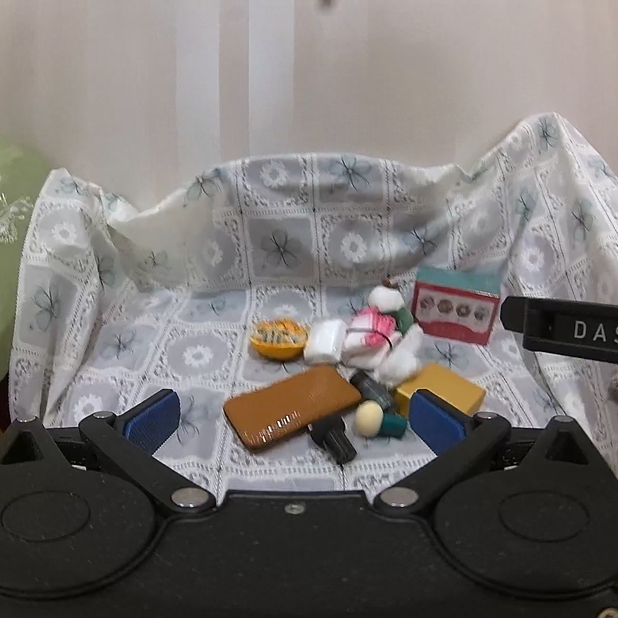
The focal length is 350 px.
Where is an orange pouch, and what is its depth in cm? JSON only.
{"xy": [279, 336], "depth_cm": 47.1}
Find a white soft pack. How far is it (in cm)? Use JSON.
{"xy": [326, 339], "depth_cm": 47.1}
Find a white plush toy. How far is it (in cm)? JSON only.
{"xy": [398, 362], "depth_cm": 41.4}
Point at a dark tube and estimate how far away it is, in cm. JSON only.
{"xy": [371, 386], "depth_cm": 40.6}
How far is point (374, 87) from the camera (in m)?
0.515
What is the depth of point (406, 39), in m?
0.467
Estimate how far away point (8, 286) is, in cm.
33.3
